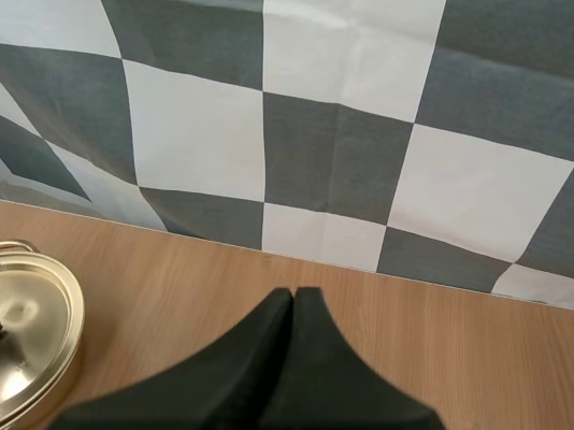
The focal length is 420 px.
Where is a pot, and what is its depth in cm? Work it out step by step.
Pixel: (41, 309)
Edge pixels: (40, 254), (40, 418)
Span in the image = 418 − 254 = 164 px
Physical span ≈ 16.3 cm
Distance = focal length × physical span / span in the image = 420 × 16.3 / 164 = 41.7 cm
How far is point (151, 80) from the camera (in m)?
0.440
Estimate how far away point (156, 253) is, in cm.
54.9
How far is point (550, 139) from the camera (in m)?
0.382
